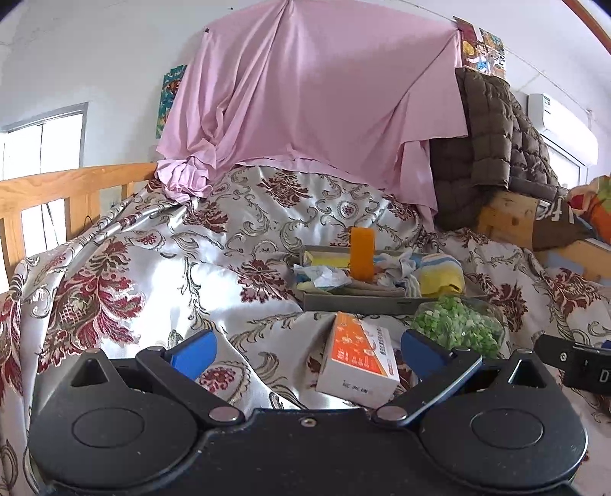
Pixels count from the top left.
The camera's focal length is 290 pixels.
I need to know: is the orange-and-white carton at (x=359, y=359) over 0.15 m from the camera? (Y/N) Y.
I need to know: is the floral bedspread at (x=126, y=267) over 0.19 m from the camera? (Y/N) Y.
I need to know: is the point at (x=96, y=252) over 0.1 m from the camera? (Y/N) Y.
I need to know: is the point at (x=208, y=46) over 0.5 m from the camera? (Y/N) Y.
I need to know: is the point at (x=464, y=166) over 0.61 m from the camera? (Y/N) Y.
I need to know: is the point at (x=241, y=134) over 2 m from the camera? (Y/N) N.
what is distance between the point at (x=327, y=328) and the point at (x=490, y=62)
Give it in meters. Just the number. 1.774
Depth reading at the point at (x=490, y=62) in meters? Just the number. 1.089
